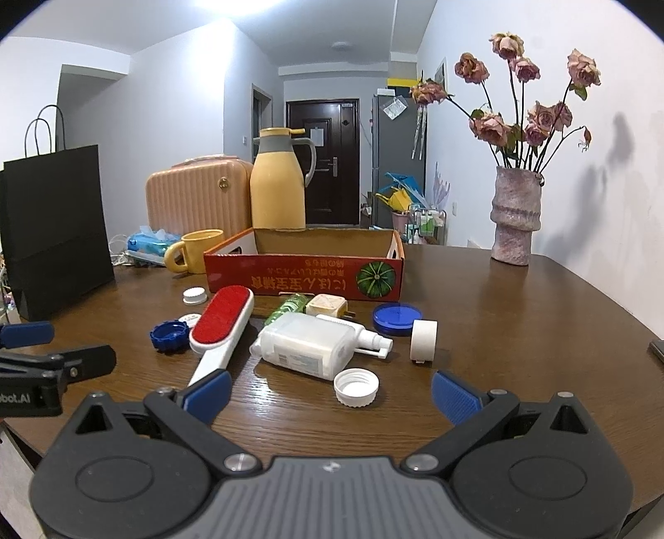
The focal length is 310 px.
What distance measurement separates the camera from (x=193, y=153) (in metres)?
2.648

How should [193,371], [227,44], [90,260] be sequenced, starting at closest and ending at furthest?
[193,371] < [90,260] < [227,44]

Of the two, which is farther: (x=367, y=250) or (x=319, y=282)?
(x=367, y=250)

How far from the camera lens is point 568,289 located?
1.744 ft

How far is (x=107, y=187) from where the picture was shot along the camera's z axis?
2836mm

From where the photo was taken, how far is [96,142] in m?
2.597

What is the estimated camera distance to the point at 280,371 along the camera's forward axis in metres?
0.317

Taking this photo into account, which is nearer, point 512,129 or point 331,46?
point 512,129

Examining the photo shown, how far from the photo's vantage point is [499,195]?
64.5 cm

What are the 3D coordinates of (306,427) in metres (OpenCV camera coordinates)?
(-0.022, 0.109, 0.246)

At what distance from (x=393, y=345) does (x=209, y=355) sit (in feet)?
0.687

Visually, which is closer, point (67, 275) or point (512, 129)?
point (67, 275)

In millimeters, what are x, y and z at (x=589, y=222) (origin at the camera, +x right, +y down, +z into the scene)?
(653, -196, 564)

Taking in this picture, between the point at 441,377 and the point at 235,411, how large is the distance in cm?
20.4

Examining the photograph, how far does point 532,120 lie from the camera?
1.541 ft

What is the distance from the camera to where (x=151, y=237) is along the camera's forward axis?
2.168 feet

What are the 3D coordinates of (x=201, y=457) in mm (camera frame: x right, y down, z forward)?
(-29, 35, 57)

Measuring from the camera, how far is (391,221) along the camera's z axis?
314.6 cm

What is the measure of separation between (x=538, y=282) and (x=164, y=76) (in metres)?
3.691

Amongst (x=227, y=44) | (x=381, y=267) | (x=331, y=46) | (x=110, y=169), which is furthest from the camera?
(x=331, y=46)

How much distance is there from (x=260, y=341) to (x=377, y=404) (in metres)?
0.136

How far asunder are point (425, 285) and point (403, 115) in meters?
2.941

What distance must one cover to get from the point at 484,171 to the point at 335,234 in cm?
116.9
